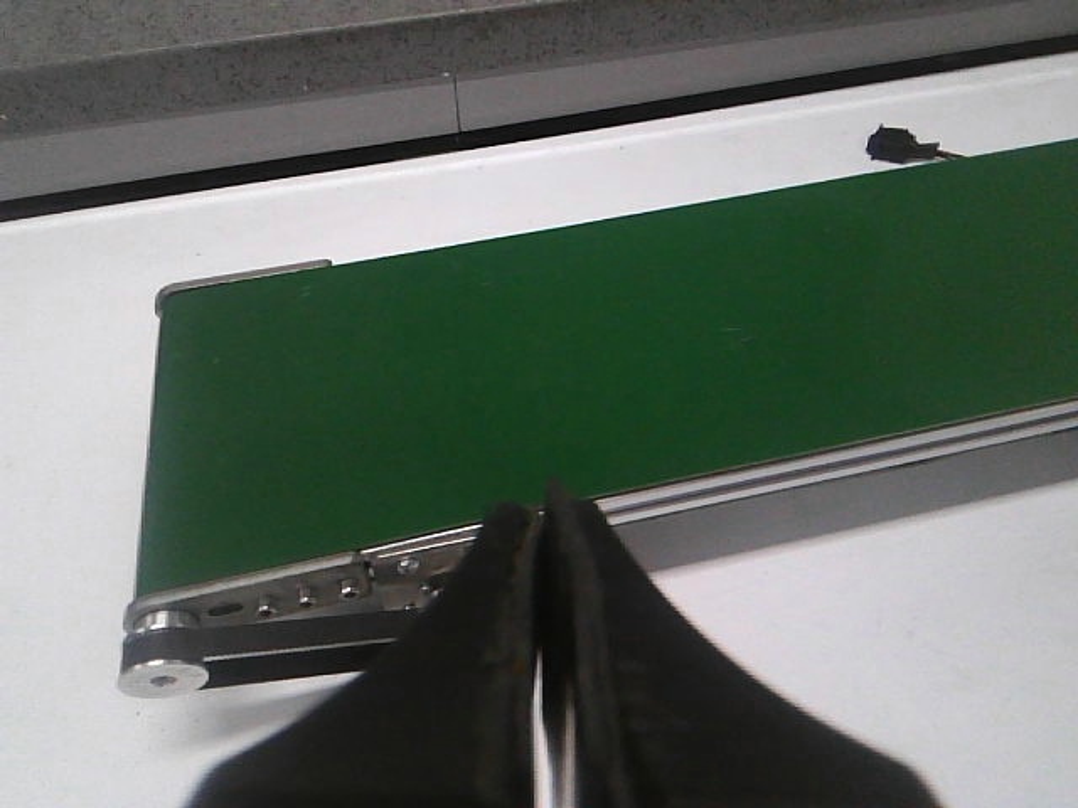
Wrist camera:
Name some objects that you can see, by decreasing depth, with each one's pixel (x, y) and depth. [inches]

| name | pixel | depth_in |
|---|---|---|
| small black object | [895, 145] | 20.9 |
| green rectangular board | [310, 413] | 13.1 |
| small black object | [642, 711] | 2.6 |

